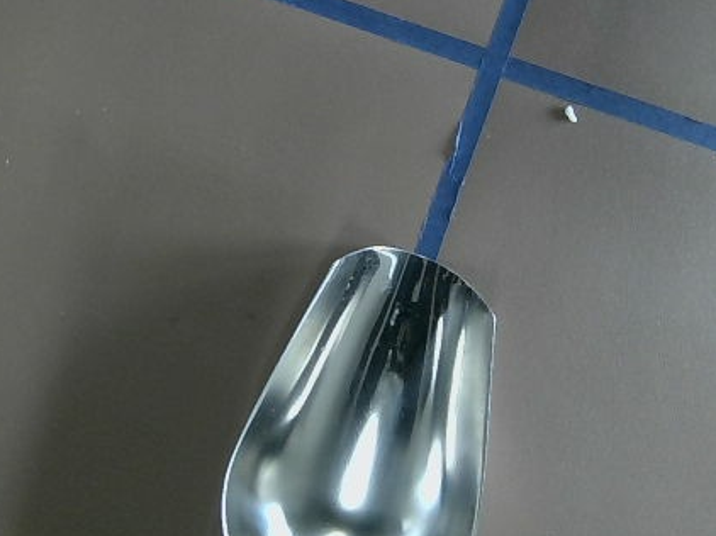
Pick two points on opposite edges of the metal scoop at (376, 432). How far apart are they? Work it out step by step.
True span: about 9.8 cm
Edges: (248, 420), (485, 444)
Span in the image = sqrt((485 - 248)^2 + (444 - 420)^2) = 238 px
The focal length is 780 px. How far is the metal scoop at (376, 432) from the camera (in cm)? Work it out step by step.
Distance from the camera = focal length * true span / span in the image = 780 * 9.8 / 238 = 32.1 cm
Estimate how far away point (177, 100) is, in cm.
34.3
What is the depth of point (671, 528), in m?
0.34
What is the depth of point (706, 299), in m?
0.34
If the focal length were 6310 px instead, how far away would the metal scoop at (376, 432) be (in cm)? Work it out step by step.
Distance from the camera = focal length * true span / span in the image = 6310 * 9.8 / 238 = 259.8 cm
